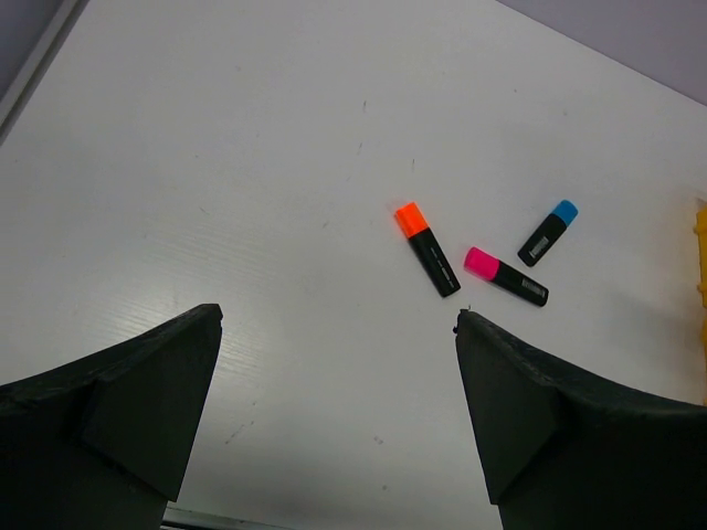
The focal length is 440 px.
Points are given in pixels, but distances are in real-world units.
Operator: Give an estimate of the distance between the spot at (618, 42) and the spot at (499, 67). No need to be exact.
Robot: Roughly 0.22m.
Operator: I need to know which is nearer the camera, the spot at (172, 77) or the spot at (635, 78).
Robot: The spot at (172, 77).
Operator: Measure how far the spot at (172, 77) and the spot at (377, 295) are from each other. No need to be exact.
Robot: Roughly 0.30m.
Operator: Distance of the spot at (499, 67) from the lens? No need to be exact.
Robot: Roughly 0.58m.
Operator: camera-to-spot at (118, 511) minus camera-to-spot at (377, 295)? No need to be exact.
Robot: Roughly -0.34m.
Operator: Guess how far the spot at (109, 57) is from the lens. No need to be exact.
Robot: Roughly 0.42m.
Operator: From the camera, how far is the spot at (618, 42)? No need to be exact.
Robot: Roughly 0.64m.
